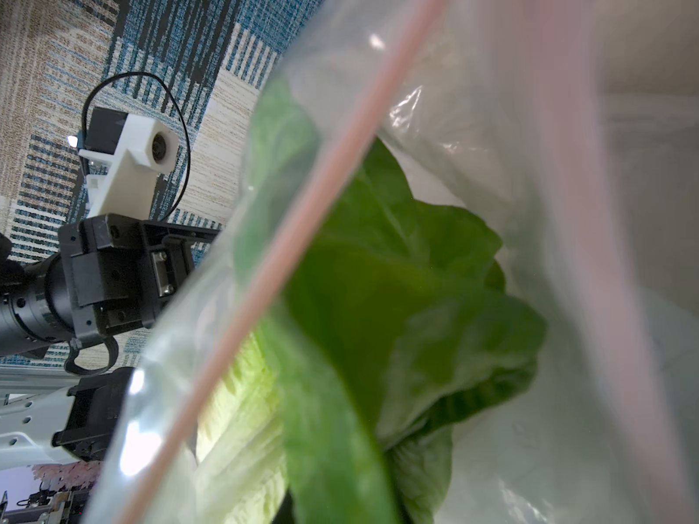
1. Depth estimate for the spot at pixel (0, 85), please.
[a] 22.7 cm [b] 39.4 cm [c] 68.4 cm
b
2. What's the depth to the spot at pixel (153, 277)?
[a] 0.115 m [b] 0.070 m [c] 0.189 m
c
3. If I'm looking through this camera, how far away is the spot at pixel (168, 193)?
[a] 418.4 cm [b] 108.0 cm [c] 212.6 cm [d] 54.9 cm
d
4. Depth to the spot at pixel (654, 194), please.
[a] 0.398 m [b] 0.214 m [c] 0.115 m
c
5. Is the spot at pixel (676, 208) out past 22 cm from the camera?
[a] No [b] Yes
a
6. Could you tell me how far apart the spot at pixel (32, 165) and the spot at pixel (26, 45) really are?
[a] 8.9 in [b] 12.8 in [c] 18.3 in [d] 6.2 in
d
